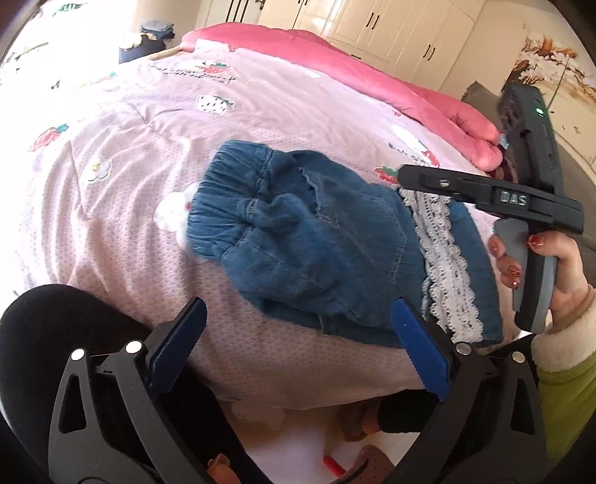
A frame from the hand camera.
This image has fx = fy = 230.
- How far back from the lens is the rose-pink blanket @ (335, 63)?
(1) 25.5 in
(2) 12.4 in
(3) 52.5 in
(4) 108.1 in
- (1) 25.5 in
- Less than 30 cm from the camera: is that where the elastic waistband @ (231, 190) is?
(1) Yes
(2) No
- (1) Yes
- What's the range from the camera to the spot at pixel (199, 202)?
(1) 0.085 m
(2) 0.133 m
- (2) 0.133 m
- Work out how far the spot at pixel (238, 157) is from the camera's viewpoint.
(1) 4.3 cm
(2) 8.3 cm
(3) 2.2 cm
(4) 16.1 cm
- (4) 16.1 cm
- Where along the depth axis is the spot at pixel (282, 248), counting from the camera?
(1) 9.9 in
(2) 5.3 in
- (2) 5.3 in
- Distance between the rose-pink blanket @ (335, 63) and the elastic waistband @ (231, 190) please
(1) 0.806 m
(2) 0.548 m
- (1) 0.806 m
